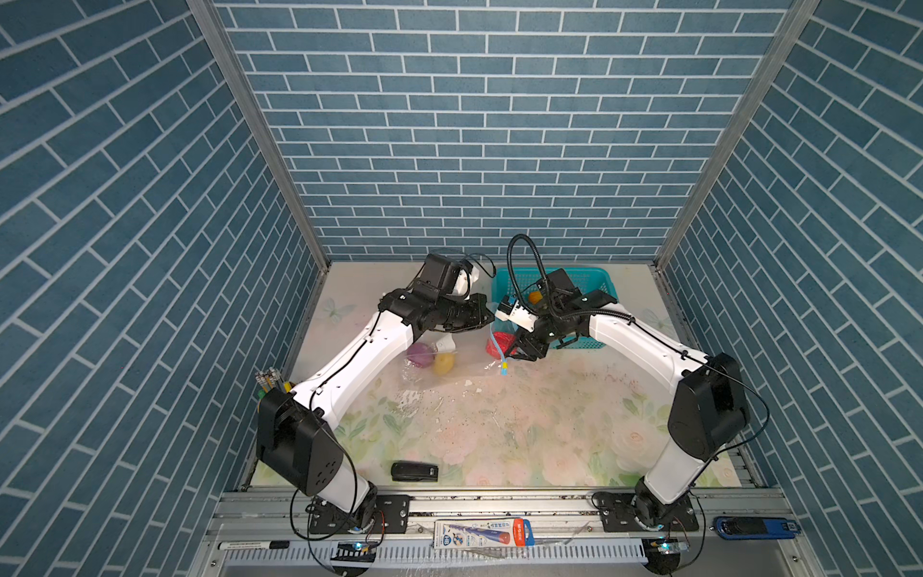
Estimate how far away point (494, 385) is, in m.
0.948
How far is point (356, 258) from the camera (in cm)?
126.2
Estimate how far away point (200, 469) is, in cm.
71.3
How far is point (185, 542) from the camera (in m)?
0.685
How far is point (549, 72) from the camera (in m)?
0.805
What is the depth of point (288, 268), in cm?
104.8
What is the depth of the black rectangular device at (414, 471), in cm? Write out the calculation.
True size ≈ 10.3 cm
Opposite edges: (390, 471), (437, 471)
Size in the image = 437 - 390 = 47 px
Focal length ≈ 350 px
Depth = focal length * true size / size in the image = 350 * 10.3 / 47 = 76.7 cm
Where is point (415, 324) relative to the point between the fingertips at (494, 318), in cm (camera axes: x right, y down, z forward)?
-13.3, -0.6, -23.5
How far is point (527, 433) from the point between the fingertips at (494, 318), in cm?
31.0
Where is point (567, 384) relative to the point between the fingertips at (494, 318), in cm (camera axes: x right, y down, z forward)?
20.4, 19.1, 16.7
